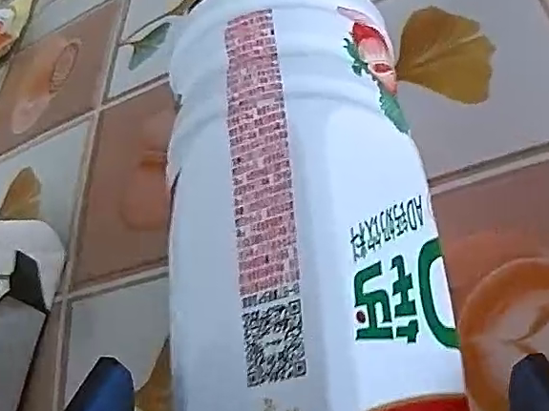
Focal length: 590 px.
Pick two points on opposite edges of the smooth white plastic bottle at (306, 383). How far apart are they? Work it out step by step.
Actual size: about 5.2 cm
Opposite edges: (175, 398), (460, 366)
Apparent size = sqrt((460 - 175)^2 + (398 - 366)^2) = 287 px
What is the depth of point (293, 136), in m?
0.111
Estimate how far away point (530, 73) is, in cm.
17.6
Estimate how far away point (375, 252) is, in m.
0.103
